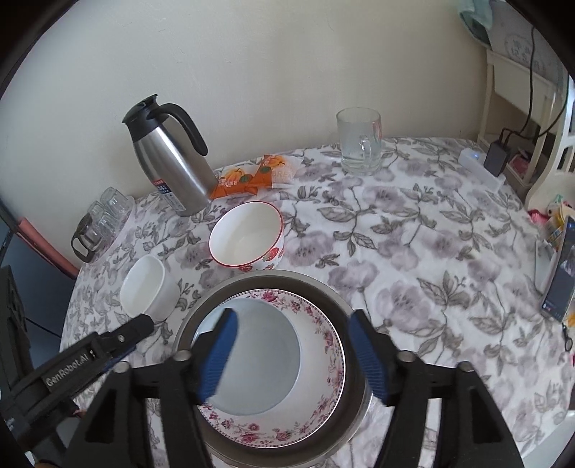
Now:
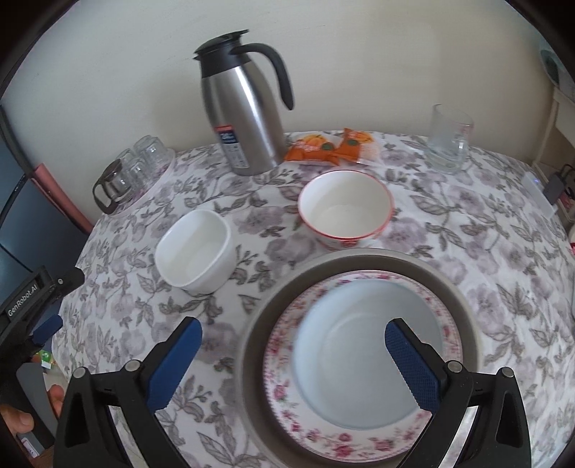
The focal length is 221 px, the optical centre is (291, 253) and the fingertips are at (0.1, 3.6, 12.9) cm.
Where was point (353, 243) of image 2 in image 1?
[249, 268]
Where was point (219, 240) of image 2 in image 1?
[159, 279]
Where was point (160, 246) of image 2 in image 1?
[122, 288]
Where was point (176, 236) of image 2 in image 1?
[133, 279]
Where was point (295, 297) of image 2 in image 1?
[204, 317]
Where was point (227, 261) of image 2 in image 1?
[168, 294]
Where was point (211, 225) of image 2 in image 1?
[155, 267]
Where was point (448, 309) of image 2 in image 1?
[328, 317]
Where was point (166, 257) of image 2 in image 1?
[128, 296]
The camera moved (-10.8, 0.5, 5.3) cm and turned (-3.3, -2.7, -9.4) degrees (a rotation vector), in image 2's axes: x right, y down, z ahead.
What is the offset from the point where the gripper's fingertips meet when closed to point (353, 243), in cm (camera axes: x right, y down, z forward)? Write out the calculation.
Match in image 1: (249, 268)
Lens distortion: small
Corrected for the turn = (249, 268) rotated by (3.3, 2.7, 9.4) degrees = (259, 249)
Disparity in x = 259 − 353 = -94 px
Pixels from centre = 259 − 291 = -32 px
Depth = (focal length × move right − pixels from centre × move ahead) ÷ disparity = (221 × (-10.8) − (-32) × 5.3) ÷ (-94) = (-2386.8 − (-169.6)) ÷ (-94) = -2217.2 ÷ (-94) = 23.6 cm
Right of the camera ≈ 6.8 cm
Down from the camera ≈ -1.1 cm
From the fingertips = (right, down, depth) − fingertips = (6.8, -1.1, 23.6) − (0.1, 3.6, 12.9) = (6.7, -4.7, 10.7) cm
If I closed now, would that point be between the fingertips? no
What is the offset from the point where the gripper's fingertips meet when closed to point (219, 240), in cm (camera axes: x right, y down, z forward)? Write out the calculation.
Match in image 1: (159, 279)
Lens distortion: too large to triangulate
Estimated depth ≈ 32.1 cm
Right of the camera ≈ -10.8 cm
Down from the camera ≈ -2.0 cm
From the fingertips = (right, down, depth) − fingertips = (-10.8, -2.0, 32.1) − (0.1, 3.6, 12.9) = (-10.9, -5.6, 19.2) cm
If I closed now, would that point be between the fingertips? no
